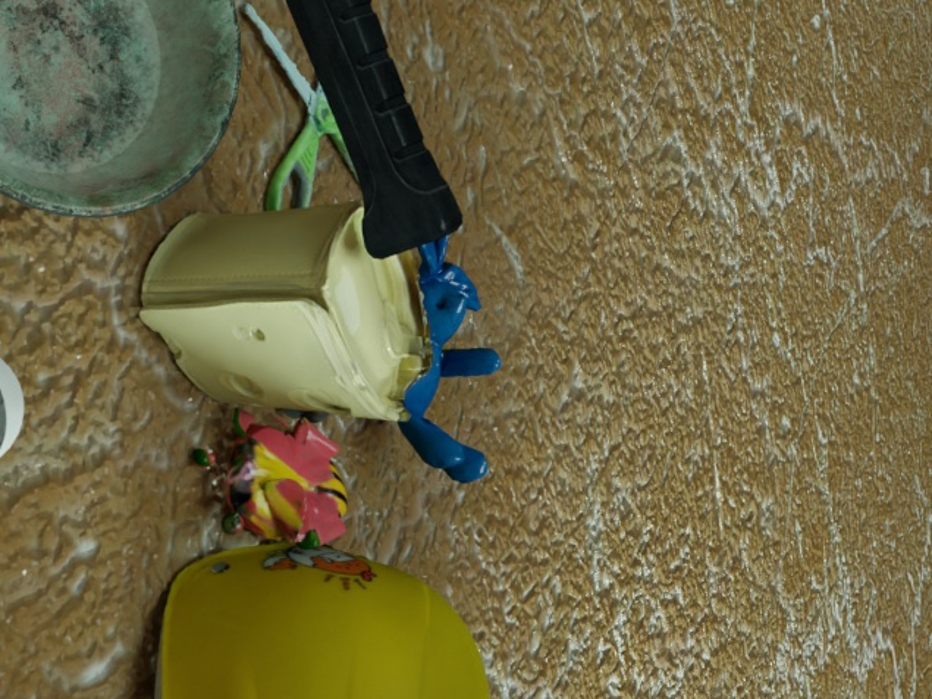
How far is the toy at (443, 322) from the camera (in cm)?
84.2
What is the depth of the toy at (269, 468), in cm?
73.1
